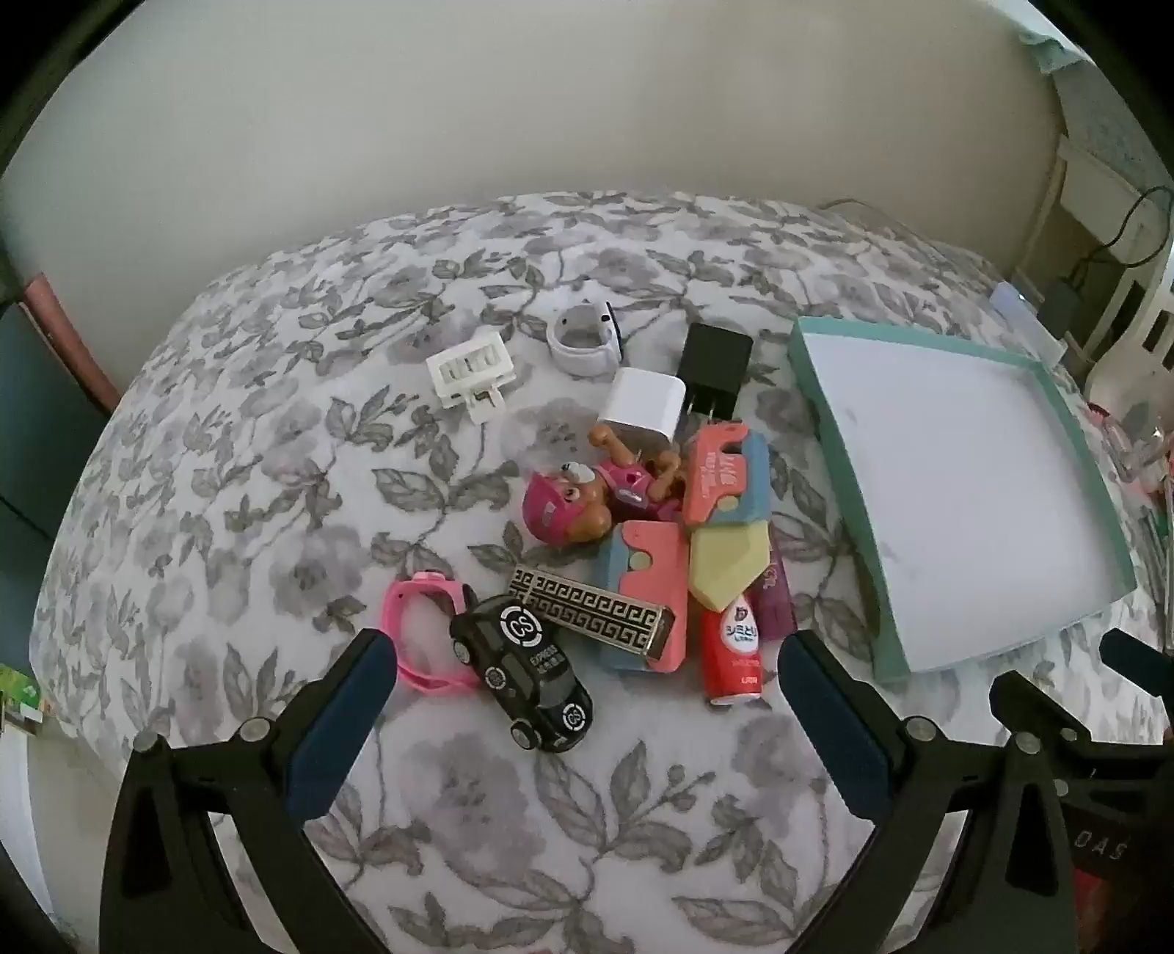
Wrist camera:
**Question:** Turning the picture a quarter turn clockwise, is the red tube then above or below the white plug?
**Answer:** below

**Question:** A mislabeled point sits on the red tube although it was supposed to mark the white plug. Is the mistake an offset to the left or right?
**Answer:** right

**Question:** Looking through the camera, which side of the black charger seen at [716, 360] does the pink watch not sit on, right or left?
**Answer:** right

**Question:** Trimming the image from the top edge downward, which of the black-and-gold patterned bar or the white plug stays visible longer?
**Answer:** the black-and-gold patterned bar

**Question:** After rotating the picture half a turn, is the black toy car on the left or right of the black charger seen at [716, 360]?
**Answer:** right

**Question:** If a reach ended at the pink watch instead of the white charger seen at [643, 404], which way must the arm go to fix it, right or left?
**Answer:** right

